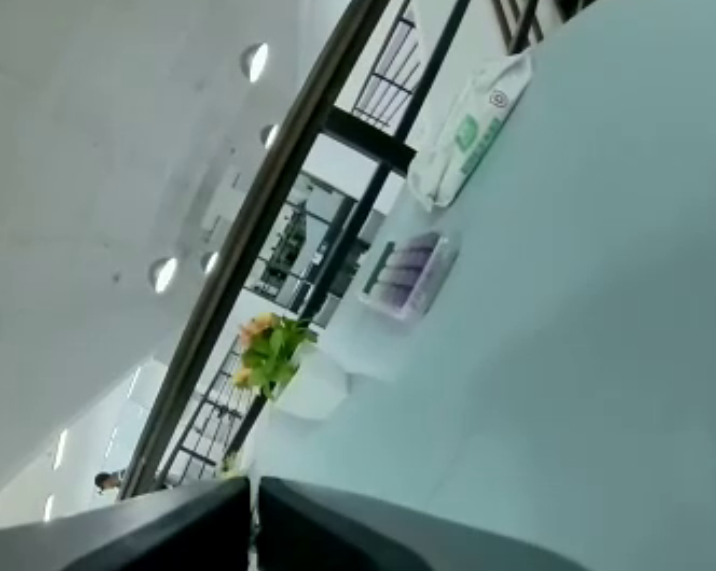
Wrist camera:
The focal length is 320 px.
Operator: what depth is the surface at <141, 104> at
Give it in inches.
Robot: 124.7 in
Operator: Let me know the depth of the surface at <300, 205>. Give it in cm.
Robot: 681.0 cm
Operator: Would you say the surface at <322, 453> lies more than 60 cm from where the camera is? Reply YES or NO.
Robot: NO
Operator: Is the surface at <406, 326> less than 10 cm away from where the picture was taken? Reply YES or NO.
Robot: NO
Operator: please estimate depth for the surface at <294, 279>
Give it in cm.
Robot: 701.8 cm
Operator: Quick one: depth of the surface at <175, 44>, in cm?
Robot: 316.9 cm
